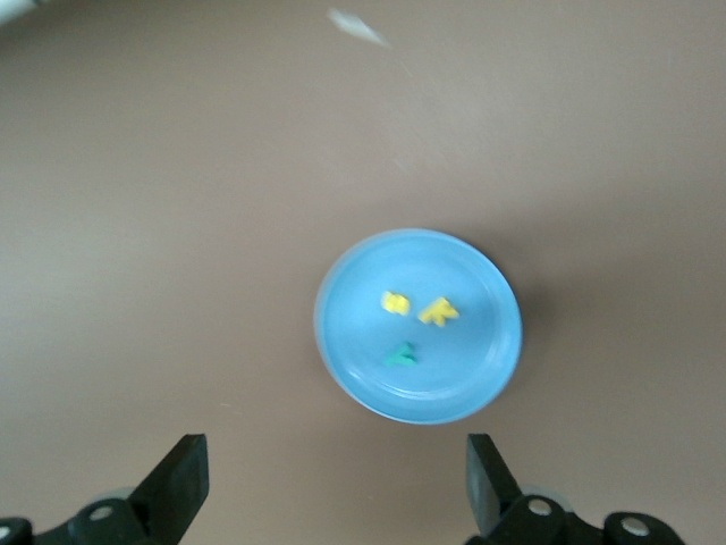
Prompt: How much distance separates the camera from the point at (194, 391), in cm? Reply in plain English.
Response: 52.4 cm or so.

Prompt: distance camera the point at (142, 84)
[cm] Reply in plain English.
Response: The point at (142, 84) sits about 45.0 cm away.

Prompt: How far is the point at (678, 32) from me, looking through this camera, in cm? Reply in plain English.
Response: Its depth is about 35.0 cm.

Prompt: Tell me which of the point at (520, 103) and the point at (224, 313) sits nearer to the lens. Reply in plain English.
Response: I'd say the point at (520, 103).

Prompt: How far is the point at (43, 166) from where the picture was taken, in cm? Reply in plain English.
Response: Close to 49.6 cm.

